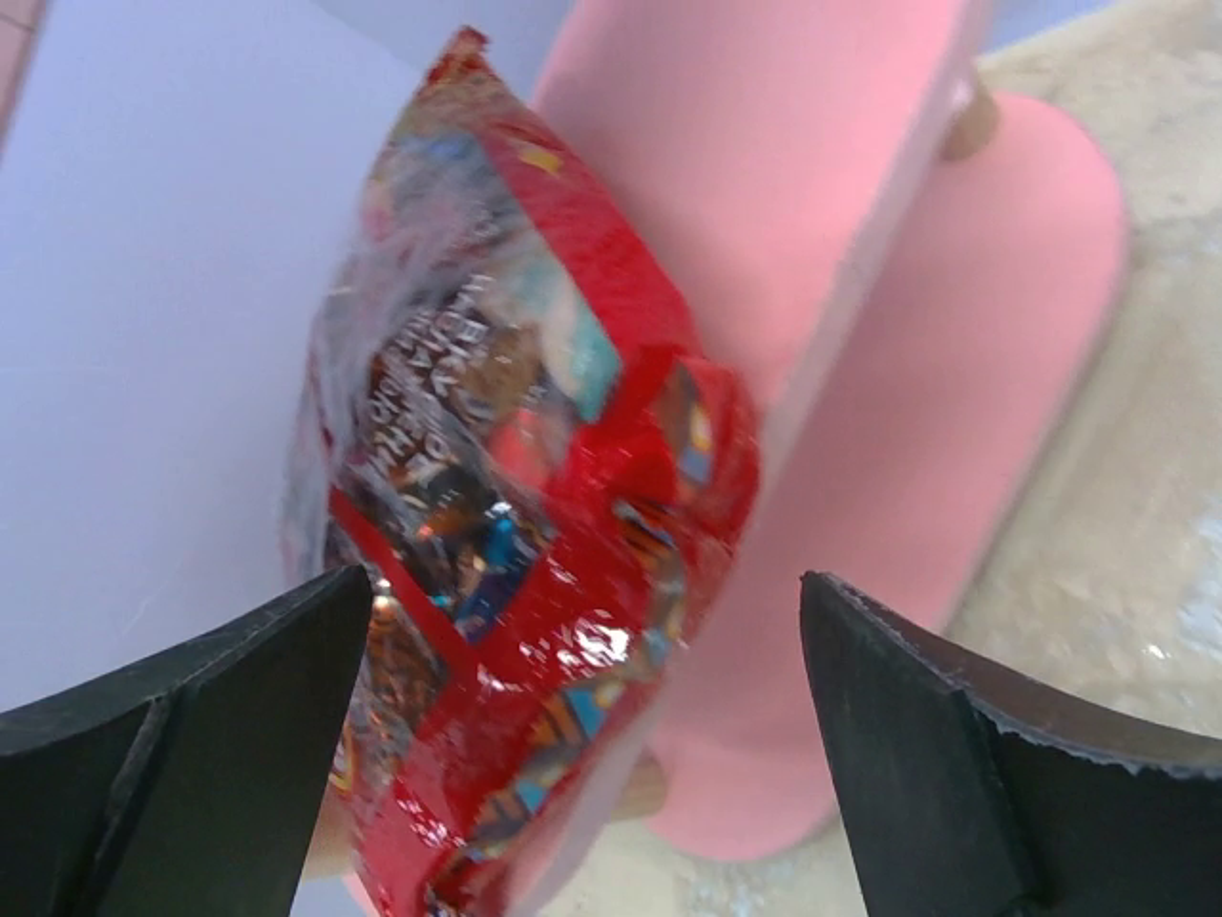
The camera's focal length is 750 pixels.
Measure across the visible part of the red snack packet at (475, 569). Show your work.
Physical span ≈ 19.4 cm
Edge pixels: (361, 878), (612, 202)
Span in the image = √((612 − 361)² + (878 − 202)²) = 721 px
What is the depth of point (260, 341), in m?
0.395
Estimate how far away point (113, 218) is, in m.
0.348
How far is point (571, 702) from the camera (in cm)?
15.8
